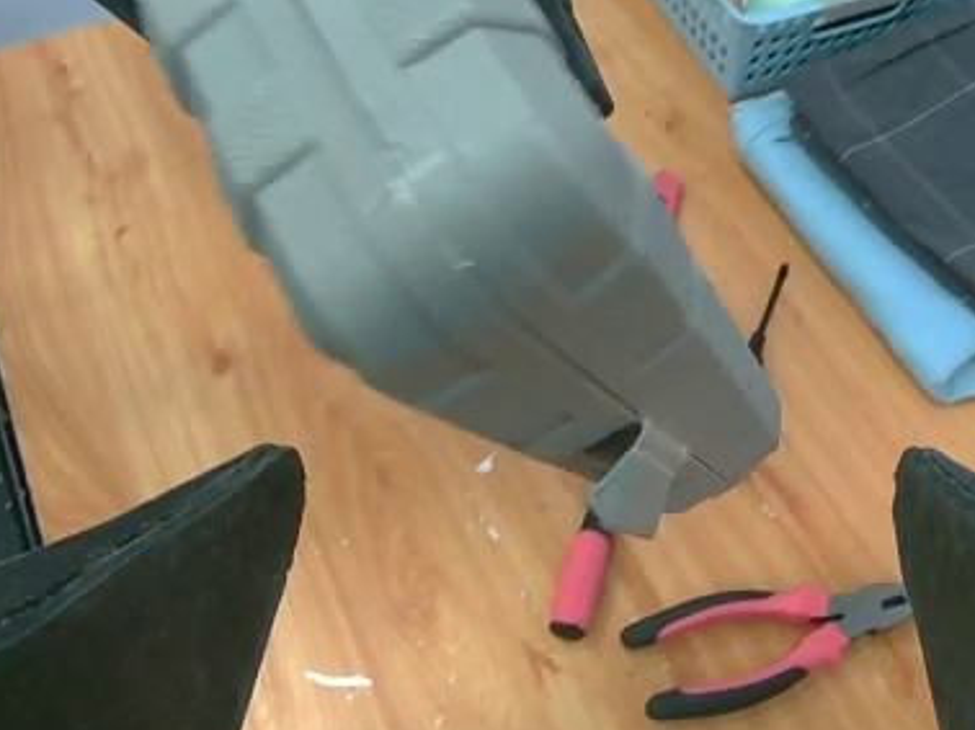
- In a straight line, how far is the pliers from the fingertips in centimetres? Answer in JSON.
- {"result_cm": 40.1}
